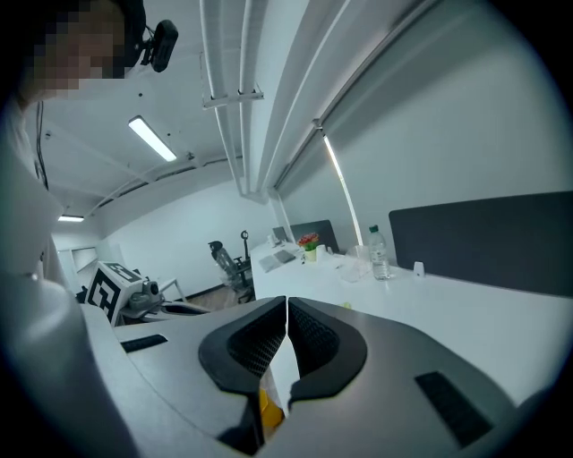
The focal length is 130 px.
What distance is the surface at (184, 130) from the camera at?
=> roughly 1.81 m
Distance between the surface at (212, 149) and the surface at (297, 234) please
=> roughly 3.10 m
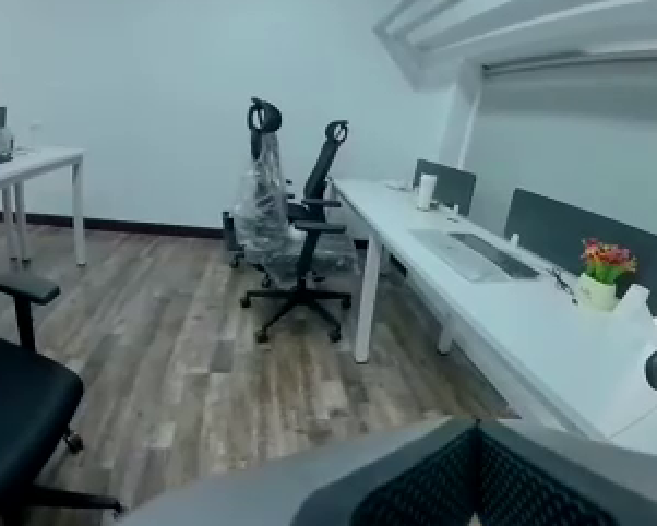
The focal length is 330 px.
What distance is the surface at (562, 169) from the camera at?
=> roughly 1.32 m
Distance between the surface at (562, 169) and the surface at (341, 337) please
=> roughly 1.49 m
